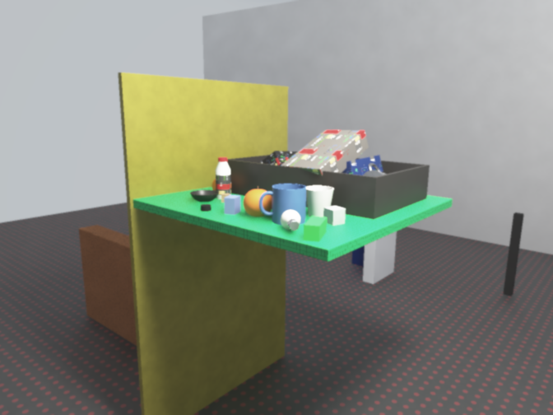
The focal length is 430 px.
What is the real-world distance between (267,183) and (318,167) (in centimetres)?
21.7

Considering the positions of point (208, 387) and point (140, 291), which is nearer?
point (140, 291)

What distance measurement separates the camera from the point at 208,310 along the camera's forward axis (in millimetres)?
1789

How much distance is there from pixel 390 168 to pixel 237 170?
55.6 centimetres

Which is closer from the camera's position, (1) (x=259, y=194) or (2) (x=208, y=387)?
(1) (x=259, y=194)

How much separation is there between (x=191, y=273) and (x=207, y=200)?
409 millimetres

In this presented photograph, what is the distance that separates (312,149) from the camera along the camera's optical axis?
1.433 metres

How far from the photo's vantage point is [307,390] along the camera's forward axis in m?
1.952

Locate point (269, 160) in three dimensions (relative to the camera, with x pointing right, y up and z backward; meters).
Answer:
(-0.023, 0.163, -1.501)

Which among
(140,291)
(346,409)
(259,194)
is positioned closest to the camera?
(259,194)

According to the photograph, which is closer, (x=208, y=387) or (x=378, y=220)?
(x=378, y=220)

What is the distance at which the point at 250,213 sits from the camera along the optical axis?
121.2cm

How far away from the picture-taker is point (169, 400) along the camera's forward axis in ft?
5.610

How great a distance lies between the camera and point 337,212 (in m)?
1.147

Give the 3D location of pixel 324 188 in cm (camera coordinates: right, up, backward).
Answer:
(14.1, 5.7, -126.0)

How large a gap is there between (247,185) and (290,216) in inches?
18.49

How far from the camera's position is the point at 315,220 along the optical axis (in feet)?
3.445

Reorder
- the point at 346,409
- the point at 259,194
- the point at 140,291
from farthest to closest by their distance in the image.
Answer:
the point at 346,409 → the point at 140,291 → the point at 259,194

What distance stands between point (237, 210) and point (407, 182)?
0.545 metres

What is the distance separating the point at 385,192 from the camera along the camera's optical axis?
1.244m

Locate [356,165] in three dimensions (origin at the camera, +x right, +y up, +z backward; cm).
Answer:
(26.0, 13.8, -139.3)

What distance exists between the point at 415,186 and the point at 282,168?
0.447 meters

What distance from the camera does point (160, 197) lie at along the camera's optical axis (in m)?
1.495
